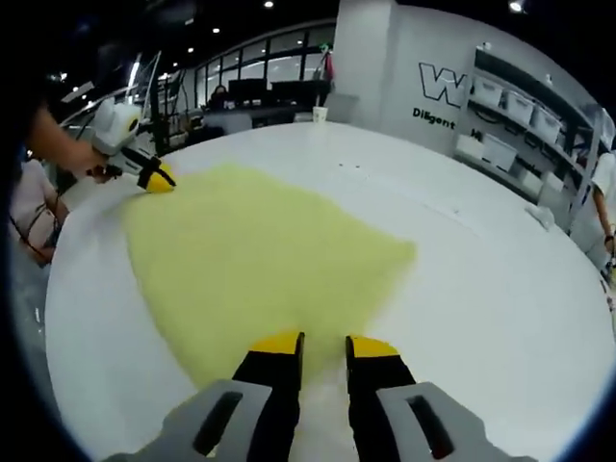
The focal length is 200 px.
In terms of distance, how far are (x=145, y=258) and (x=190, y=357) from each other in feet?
0.413

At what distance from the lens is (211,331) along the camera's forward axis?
0.117m

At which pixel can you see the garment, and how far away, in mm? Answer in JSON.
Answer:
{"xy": [250, 260], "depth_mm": 170}

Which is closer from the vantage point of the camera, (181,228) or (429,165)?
(181,228)

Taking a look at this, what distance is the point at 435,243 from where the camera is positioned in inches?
8.46

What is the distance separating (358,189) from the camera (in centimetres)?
30.1

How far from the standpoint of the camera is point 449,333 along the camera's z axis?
128 millimetres

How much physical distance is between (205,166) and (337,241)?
0.331 meters

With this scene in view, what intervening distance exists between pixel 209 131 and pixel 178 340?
2.893 meters

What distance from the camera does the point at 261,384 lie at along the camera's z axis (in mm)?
62

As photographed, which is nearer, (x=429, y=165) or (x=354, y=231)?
(x=354, y=231)

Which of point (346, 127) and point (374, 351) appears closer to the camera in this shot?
point (374, 351)

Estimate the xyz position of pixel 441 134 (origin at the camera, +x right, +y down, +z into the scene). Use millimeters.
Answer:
(1402, -1226, 1800)

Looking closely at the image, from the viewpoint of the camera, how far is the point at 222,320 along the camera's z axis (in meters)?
0.125

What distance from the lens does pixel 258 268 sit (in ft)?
0.539

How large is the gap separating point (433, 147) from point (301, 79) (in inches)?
103.20

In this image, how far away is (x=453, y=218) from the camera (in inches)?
10.70

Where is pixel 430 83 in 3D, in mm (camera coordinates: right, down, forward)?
(1268, -1796, 1531)
